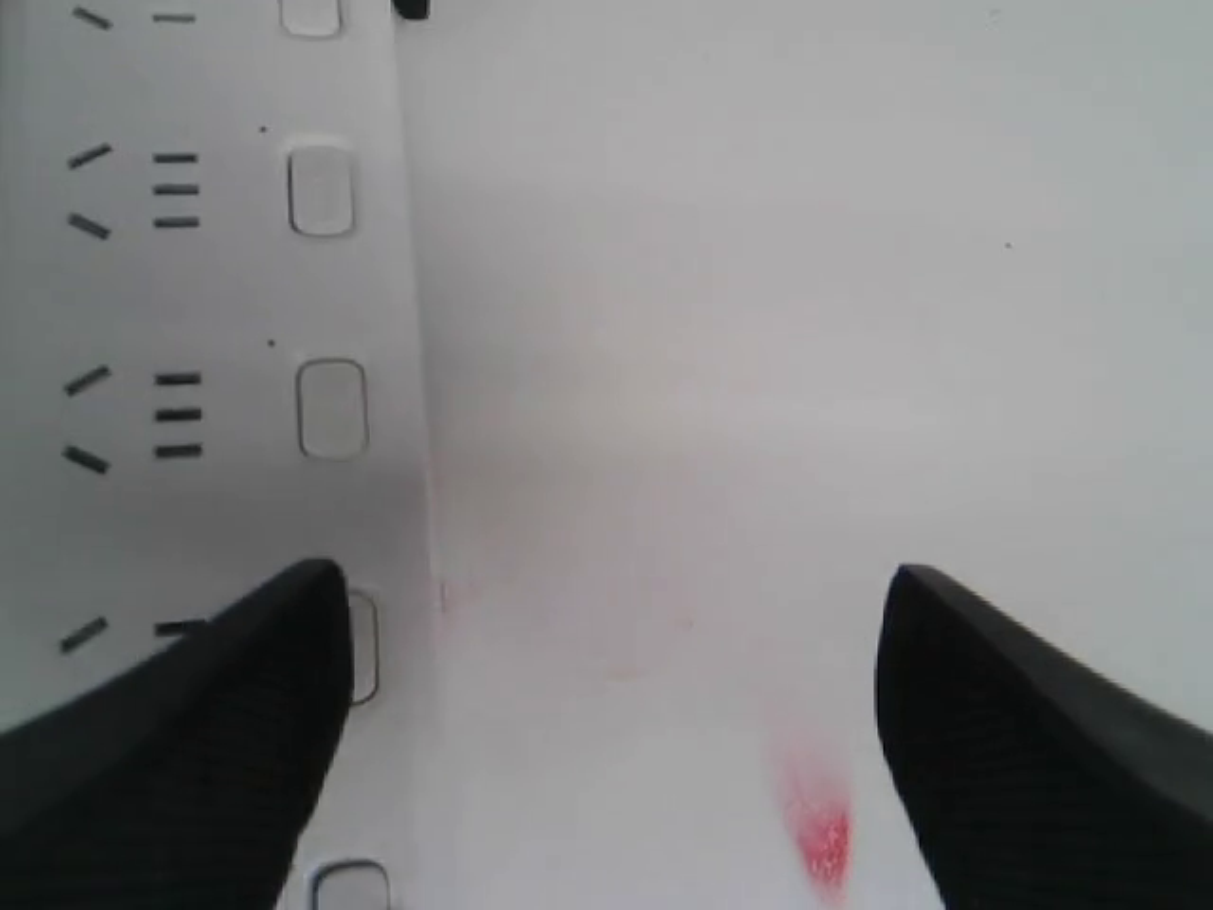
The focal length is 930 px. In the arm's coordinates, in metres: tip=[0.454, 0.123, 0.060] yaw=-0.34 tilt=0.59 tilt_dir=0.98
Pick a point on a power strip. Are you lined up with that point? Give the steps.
Power strip: pixel (213, 397)
Going straight down, the gripper lands at: (542, 655)
Gap right in the picture ≈ -0.063 m
Gap up in the picture ≈ 0.044 m
Picture right, in the arm's axes = (cos(yaw), sin(yaw)) = (cos(-0.34), sin(-0.34)) = (0.943, -0.333)
Picture up, in the arm's axes = (-sin(yaw), cos(yaw)) = (0.333, 0.943)
Move = gap right · picture right + gap up · picture up = -0.063 · (0.943, -0.333) + 0.044 · (0.333, 0.943) = (-0.045, 0.062) m
Target = tip + move = (0.454, 0.123) + (-0.045, 0.062) = (0.409, 0.185) m
Length of the move = √((-0.045)² + 0.062²) = 0.077 m
Lined up (within 0.02 m)? 0.077 ≥ 0.02, so no
